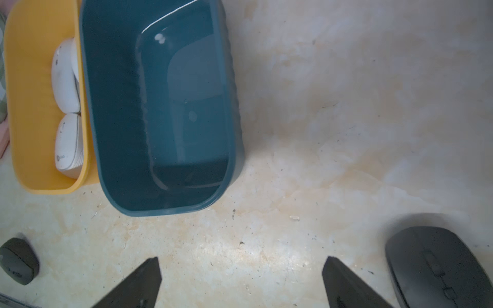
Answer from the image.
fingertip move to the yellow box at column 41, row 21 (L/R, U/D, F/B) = left 11.3 inches, up 5.7 inches, forward 9.3 inches
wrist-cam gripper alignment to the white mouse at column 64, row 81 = left 10.5 inches, up 2.9 inches
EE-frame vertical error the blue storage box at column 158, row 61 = up 3.8 inches
